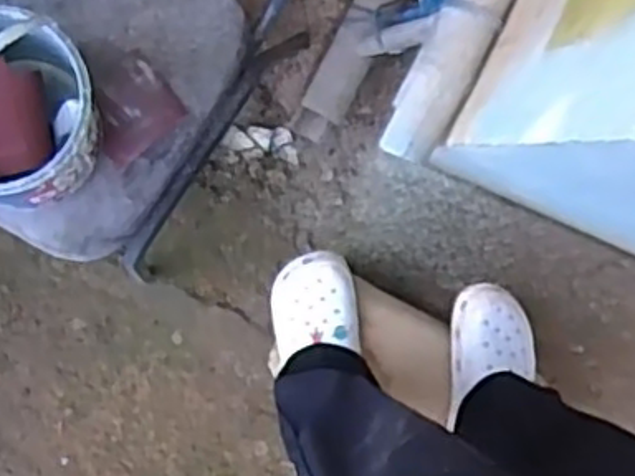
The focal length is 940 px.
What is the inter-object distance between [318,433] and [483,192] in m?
0.577

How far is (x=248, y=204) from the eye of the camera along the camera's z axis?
1509 millimetres

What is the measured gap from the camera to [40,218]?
1050 millimetres

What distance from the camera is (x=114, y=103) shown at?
106.3 cm

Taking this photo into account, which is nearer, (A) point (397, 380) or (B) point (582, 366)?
(A) point (397, 380)

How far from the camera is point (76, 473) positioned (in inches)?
60.06

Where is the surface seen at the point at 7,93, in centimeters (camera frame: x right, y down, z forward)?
(-30.8, -14.4, 89.3)

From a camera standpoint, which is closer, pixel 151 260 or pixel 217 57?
pixel 217 57

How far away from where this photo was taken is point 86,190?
1.059 m

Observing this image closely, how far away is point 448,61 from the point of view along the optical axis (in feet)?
3.368

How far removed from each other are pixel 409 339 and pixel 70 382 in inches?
22.25

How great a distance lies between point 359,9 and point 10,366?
79.6 cm

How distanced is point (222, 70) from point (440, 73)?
0.245m

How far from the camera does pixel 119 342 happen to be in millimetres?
1519

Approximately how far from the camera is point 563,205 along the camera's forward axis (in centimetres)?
150.9

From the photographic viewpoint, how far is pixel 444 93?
1.034 m

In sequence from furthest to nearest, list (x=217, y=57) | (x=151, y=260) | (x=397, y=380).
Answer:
(x=151, y=260) > (x=397, y=380) > (x=217, y=57)

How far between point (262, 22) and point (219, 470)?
76.0 cm

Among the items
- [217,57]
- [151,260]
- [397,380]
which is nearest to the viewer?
[217,57]

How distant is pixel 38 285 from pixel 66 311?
6.4cm

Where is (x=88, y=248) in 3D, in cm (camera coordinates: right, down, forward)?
(-26.8, 1.3, 106.5)

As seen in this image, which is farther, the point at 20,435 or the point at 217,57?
the point at 20,435

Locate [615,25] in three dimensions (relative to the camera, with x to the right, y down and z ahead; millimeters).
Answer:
(197, -145, 681)
